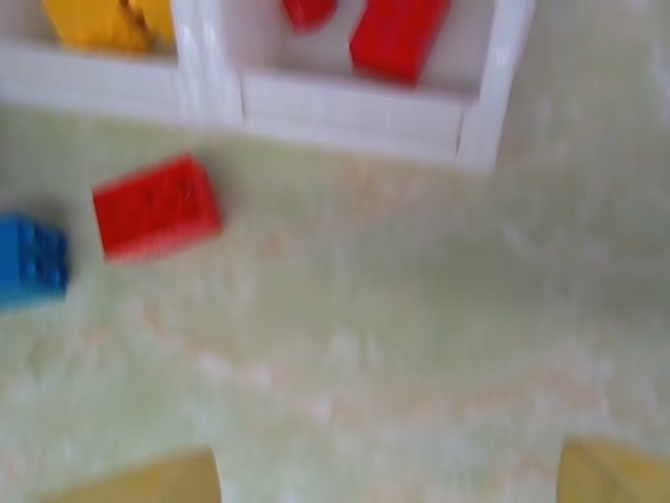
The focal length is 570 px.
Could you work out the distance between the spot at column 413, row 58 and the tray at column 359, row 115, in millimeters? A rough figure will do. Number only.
46

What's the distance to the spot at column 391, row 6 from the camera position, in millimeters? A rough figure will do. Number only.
255

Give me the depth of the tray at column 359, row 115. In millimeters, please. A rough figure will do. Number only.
228

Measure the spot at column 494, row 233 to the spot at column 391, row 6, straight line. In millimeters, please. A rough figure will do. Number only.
112

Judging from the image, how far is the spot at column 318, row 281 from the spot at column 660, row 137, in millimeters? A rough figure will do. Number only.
165

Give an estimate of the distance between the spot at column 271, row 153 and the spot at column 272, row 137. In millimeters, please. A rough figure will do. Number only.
33

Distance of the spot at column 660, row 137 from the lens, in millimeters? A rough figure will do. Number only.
243

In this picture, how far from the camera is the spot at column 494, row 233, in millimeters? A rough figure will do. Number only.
248

